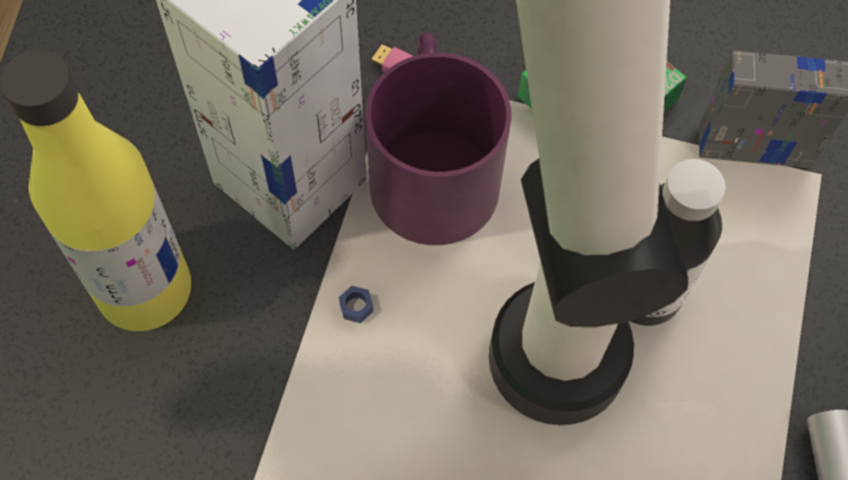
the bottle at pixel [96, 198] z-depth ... 555 millimetres
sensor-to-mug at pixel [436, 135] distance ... 750 millimetres
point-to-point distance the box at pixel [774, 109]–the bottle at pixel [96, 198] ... 408 millimetres
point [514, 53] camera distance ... 787 millimetres
